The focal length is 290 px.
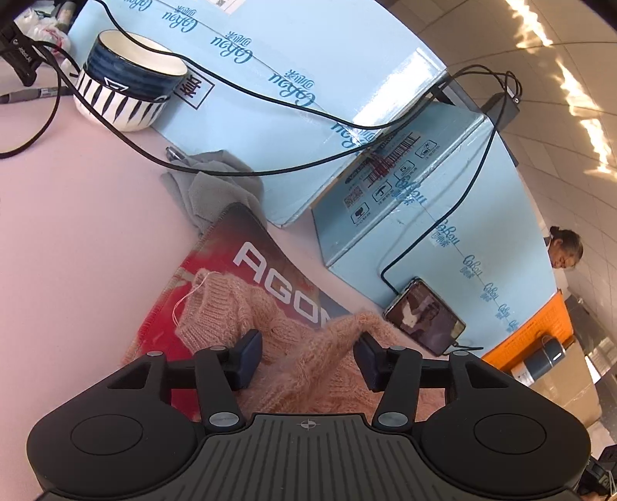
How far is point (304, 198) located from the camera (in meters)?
0.317

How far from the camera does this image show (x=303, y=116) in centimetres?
27.3

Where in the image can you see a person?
[565,251]

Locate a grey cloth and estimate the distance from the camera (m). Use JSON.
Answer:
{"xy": [216, 185], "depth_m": 0.232}

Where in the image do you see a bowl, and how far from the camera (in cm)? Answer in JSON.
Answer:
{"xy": [127, 85], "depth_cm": 17.5}

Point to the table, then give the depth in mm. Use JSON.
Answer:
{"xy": [77, 251], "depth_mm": 124}

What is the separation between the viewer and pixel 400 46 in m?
0.224

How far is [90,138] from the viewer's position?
0.590 feet

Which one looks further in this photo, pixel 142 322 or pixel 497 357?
pixel 497 357

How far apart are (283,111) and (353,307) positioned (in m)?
0.237

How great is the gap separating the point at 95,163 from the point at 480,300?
53.9 centimetres

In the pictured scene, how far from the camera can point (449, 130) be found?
0.286 metres

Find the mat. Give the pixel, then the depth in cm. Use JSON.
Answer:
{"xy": [266, 266], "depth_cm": 24.7}

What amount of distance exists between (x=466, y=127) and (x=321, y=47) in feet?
0.595

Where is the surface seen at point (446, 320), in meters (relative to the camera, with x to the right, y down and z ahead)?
(0.214, 0.085, 0.409)

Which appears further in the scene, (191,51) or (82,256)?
(191,51)

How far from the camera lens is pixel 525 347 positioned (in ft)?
1.758

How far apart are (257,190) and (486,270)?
0.349m

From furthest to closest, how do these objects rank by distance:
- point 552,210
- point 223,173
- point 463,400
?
point 552,210
point 223,173
point 463,400

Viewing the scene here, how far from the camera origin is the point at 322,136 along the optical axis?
0.281 m

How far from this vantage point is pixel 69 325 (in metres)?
0.098

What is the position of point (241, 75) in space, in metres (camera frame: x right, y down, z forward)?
(-0.074, -0.205, 0.254)
